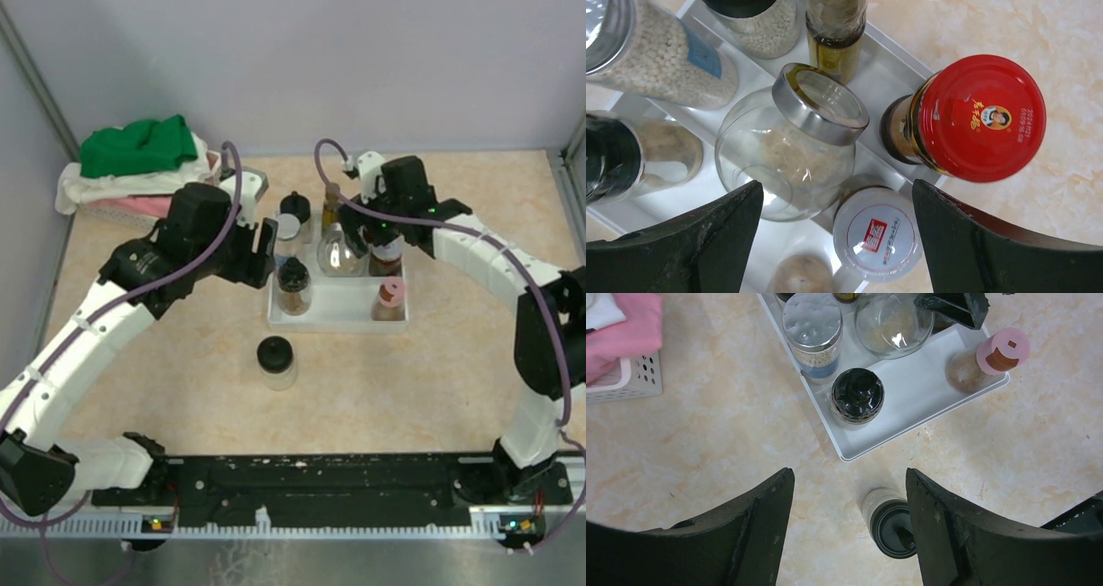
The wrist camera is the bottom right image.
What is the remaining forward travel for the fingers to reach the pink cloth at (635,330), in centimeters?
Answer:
19.8 cm
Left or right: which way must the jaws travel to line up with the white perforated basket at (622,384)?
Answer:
left
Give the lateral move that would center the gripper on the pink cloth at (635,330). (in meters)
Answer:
0.238 m left
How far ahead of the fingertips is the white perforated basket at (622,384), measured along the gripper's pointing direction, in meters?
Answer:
0.162 m
